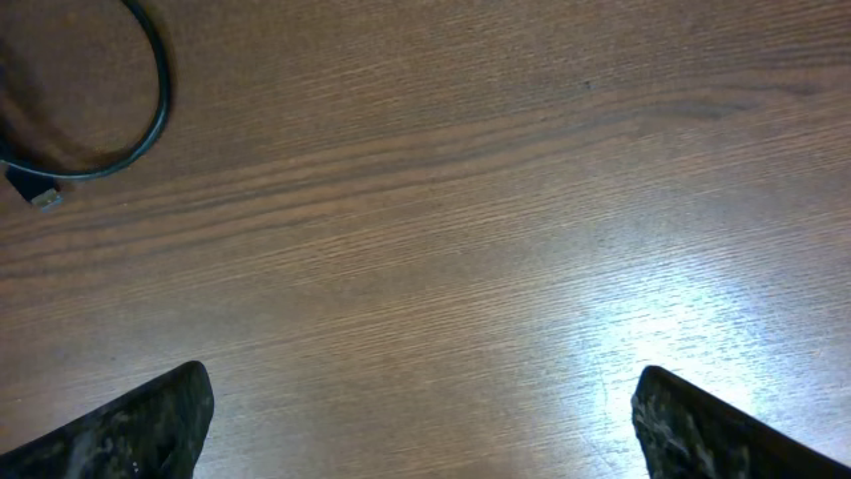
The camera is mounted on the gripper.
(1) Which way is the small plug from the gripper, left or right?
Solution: left
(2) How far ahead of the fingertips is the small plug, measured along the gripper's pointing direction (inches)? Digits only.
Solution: 6.3
